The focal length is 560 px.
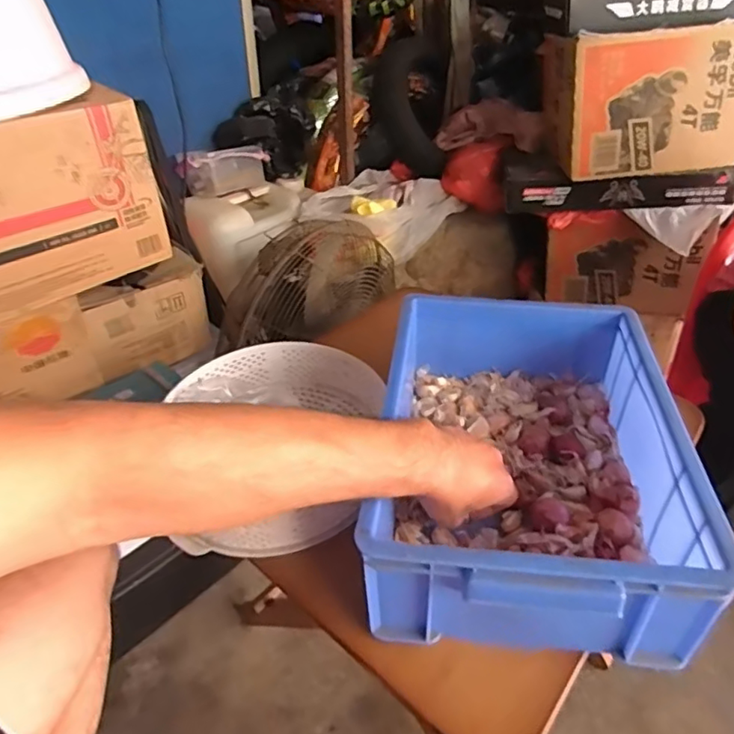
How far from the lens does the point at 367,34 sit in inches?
67.91

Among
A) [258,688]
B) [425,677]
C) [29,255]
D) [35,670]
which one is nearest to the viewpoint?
[425,677]

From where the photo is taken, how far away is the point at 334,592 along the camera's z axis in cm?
51.1

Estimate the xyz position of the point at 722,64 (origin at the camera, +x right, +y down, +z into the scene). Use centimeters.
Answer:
(68.1, -57.9, 96.3)

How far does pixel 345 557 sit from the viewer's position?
0.522 m

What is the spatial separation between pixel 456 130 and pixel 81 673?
138.5 centimetres

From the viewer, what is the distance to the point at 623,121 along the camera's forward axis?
102.6 centimetres

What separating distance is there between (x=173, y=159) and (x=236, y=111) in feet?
0.622

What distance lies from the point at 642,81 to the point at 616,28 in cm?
11.4

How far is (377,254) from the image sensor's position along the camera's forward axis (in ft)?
4.221

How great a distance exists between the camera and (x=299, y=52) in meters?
1.581

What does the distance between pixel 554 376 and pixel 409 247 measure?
0.767 meters

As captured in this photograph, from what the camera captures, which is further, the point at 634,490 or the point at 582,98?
the point at 582,98

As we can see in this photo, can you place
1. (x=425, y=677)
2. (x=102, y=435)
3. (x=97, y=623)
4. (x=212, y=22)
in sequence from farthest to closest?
(x=212, y=22), (x=97, y=623), (x=425, y=677), (x=102, y=435)

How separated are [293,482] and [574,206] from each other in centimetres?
103.8

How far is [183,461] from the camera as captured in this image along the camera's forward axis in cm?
31.2

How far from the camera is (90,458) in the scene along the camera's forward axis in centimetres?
29.0

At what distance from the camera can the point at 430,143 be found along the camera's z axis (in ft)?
5.190

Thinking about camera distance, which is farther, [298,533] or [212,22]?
[212,22]

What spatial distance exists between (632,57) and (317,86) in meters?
0.845

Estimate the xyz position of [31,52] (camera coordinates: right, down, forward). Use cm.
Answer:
(-41.1, -39.0, 69.2)

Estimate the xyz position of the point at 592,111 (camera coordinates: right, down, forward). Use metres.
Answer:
(0.438, -0.498, 1.007)

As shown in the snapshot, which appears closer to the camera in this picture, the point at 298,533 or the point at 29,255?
the point at 298,533
